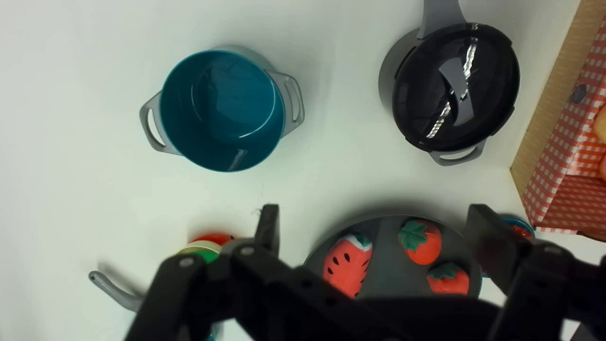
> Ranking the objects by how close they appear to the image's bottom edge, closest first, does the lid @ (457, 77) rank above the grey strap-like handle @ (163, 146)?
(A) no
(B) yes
(A) no
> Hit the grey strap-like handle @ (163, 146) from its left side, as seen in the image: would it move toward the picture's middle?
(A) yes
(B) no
(A) yes
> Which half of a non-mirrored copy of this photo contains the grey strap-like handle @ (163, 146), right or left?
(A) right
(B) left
(B) left
